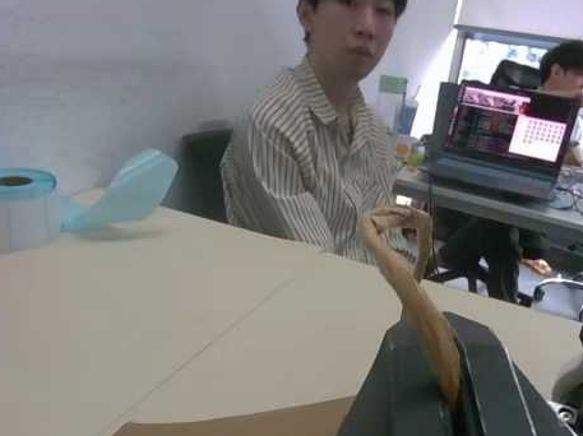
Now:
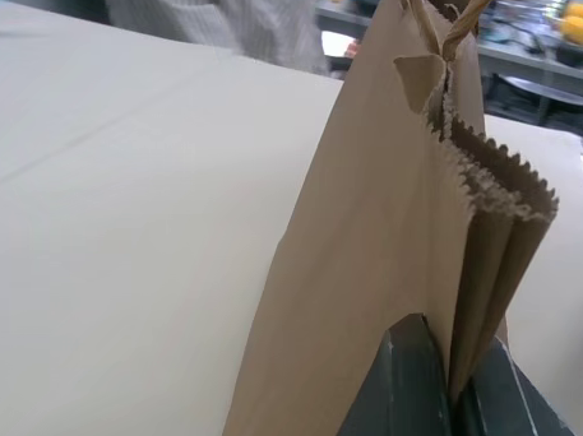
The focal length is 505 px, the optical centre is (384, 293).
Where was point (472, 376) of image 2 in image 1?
on the gripper
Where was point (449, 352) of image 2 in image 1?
on the gripper
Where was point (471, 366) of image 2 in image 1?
on the gripper
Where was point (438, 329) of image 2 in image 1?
on the gripper
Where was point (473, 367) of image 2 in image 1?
on the gripper
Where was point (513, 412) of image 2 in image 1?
on the gripper
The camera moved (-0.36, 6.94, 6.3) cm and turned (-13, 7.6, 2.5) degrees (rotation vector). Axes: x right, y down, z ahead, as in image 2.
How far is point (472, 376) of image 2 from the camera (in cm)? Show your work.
In image 1: it moves with the camera, so can't triangulate
Estimated depth ≈ 6.9 cm
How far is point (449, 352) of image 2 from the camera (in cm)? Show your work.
In image 1: it moves with the camera, so can't triangulate
Estimated depth ≈ 7.0 cm
